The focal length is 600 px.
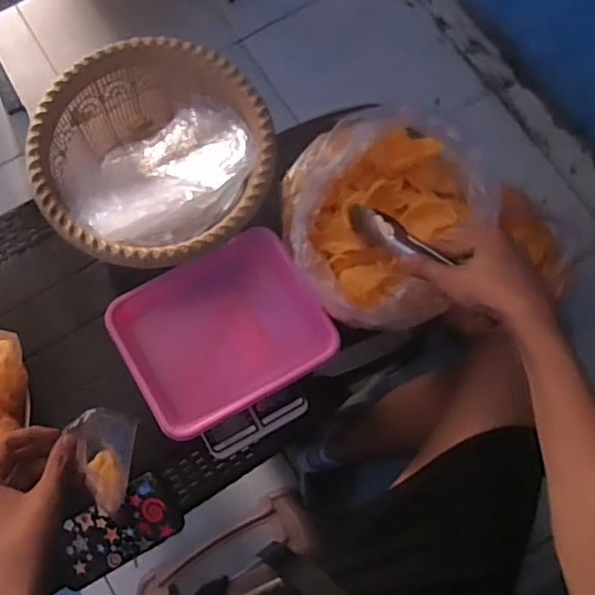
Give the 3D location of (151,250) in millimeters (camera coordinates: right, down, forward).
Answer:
(-160, -49, 632)

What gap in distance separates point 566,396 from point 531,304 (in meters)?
0.079

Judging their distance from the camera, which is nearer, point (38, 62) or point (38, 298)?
point (38, 298)

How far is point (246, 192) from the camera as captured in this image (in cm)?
68.4

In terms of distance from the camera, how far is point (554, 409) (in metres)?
0.488

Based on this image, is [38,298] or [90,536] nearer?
[90,536]

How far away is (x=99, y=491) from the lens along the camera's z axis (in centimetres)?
58.9

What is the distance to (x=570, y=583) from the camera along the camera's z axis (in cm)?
44.7

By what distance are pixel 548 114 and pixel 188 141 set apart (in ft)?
3.443

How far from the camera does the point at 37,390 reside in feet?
2.320

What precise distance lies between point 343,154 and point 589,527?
1.378 ft

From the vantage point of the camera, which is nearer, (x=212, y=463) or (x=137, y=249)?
(x=137, y=249)

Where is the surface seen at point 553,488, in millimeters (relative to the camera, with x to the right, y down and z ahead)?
(186, 146, 478)

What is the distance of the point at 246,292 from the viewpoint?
724 millimetres

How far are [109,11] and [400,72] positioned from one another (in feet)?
2.304

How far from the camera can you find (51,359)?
2.372 ft

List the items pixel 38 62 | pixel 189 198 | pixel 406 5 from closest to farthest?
1. pixel 189 198
2. pixel 38 62
3. pixel 406 5

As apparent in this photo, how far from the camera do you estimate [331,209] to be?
78.6 centimetres

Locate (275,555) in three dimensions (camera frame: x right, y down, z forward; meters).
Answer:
(-0.033, 0.328, 0.745)

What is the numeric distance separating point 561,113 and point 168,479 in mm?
1247

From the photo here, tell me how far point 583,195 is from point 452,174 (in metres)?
0.802

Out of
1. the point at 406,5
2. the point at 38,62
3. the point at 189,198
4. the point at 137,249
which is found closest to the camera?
the point at 137,249

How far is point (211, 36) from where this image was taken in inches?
58.56
